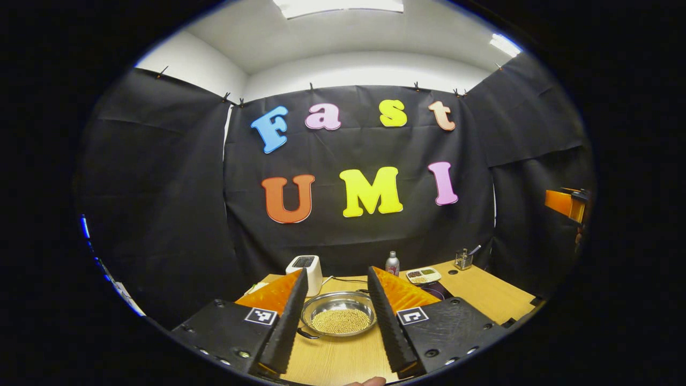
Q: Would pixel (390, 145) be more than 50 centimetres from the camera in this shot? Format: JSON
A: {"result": true}
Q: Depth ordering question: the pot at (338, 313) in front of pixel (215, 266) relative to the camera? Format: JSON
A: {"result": true}
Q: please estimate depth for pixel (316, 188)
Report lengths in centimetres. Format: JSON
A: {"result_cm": 92.3}
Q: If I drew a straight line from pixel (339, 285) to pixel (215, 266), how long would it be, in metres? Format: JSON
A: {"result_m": 0.654}
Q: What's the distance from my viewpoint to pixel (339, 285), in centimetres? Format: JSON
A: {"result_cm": 67.7}
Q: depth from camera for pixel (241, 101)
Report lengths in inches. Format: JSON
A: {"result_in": 38.1}
